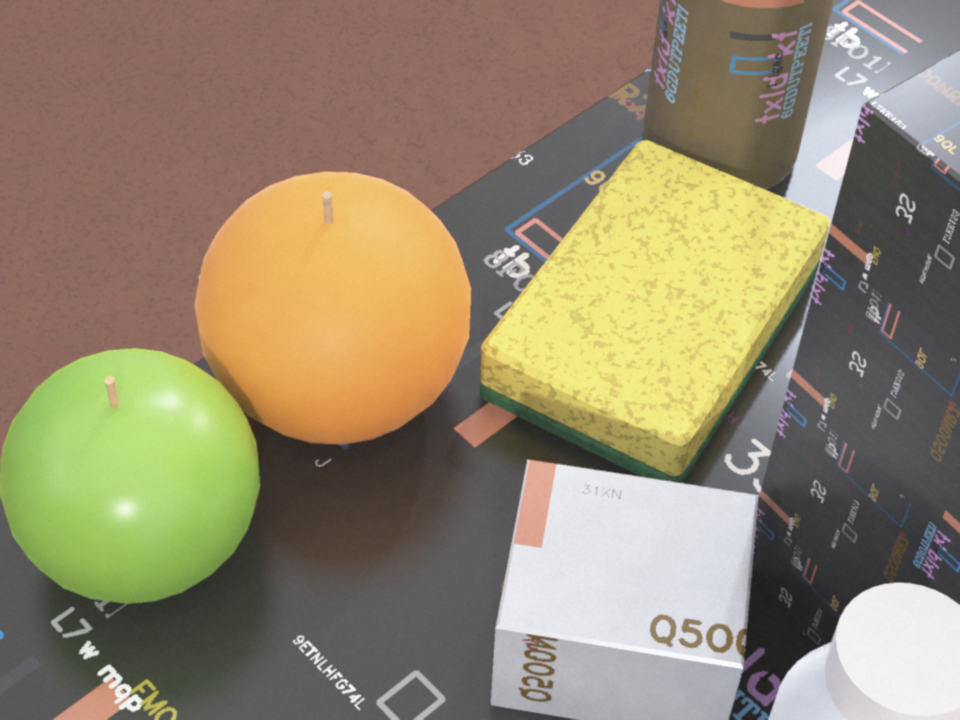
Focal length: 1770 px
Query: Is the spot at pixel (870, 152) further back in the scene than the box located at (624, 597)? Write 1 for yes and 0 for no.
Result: 0
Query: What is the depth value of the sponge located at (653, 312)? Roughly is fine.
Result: About 21 in.
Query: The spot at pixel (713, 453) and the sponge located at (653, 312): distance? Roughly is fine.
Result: roughly 2 in
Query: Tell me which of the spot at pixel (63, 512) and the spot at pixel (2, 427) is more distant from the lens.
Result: The spot at pixel (2, 427), by depth.
